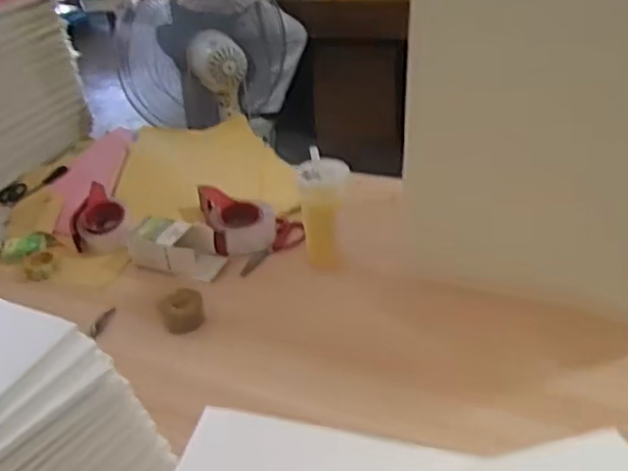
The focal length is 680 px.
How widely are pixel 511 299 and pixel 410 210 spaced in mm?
216

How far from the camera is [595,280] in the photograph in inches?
43.77

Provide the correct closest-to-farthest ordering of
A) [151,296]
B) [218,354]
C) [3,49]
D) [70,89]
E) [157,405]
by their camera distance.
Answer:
[157,405]
[218,354]
[151,296]
[3,49]
[70,89]

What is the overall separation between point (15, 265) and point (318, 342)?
0.569 m

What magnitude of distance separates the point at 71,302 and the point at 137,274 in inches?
5.02

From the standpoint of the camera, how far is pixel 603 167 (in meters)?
1.103

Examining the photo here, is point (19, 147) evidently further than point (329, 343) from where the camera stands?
Yes

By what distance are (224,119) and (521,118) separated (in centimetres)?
73.0

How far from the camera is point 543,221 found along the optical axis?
1.110 metres

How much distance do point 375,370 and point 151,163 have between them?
2.245 ft

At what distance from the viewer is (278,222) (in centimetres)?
126.8

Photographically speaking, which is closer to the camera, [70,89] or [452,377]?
[452,377]

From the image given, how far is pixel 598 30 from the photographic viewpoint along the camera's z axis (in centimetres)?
105.1

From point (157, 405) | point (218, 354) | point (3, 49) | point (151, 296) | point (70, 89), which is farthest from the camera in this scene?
point (70, 89)

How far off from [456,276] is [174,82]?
5.414ft

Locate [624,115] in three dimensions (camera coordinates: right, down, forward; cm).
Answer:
(46.9, -18.4, 108.8)

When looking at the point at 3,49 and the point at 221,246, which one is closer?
the point at 221,246

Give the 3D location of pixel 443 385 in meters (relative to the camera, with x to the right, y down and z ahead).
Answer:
(0.198, 0.233, 1.081)

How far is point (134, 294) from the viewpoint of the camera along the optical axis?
3.690ft

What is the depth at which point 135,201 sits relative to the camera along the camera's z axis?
1322mm

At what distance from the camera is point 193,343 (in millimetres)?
1036

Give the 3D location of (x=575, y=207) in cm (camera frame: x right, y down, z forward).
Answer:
(40.6, -4.4, 111.0)

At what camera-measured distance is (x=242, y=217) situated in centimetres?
120.9
